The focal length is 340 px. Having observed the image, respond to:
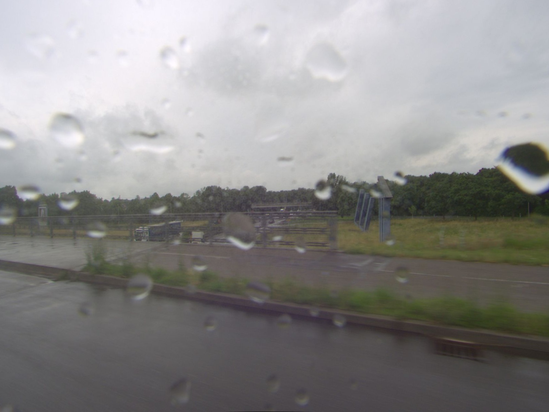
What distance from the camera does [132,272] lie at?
705 centimetres

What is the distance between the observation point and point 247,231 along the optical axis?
427 inches

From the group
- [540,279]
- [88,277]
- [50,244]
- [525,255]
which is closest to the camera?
[540,279]

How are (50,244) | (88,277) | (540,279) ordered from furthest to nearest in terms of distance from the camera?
1. (50,244)
2. (88,277)
3. (540,279)

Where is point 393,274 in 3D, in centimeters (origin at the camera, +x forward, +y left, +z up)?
(659, -231, -128)

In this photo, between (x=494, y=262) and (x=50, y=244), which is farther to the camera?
(x=50, y=244)

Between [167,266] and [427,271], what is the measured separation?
5.30m

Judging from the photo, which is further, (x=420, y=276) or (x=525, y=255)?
(x=525, y=255)

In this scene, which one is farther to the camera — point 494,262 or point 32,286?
point 494,262

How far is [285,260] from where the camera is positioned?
8.09 m

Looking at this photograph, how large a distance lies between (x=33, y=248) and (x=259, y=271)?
31.0ft

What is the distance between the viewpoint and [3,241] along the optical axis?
48.1ft

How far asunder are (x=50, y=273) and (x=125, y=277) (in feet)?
8.97

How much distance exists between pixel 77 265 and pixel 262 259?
4548 millimetres

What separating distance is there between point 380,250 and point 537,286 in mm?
3672

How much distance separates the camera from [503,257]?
7.64 m

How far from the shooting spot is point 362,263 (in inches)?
309

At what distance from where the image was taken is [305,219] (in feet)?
32.4

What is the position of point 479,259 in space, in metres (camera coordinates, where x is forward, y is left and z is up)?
(7.66, -4.60, -1.15)

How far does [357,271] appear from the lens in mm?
6927

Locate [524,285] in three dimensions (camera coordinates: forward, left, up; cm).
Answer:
(570, -416, -127)

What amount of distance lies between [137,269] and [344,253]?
510 centimetres

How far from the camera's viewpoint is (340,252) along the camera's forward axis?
8934mm
